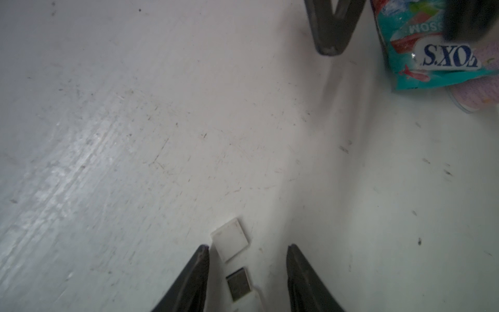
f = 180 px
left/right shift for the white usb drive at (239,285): 0.2 inches left
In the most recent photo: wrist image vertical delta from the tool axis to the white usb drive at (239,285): 0.8 inches down
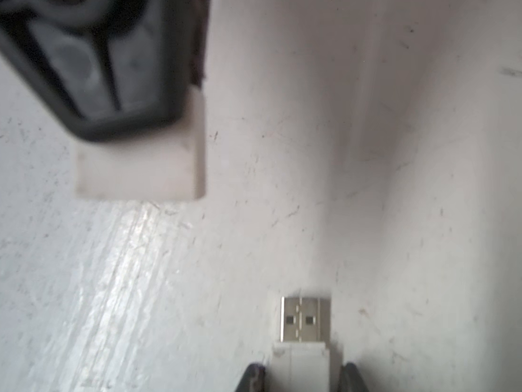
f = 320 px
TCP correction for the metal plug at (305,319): 0.0 inches right / 0.5 inches up
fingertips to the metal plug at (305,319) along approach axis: 0.5 inches
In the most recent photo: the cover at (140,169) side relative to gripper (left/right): left
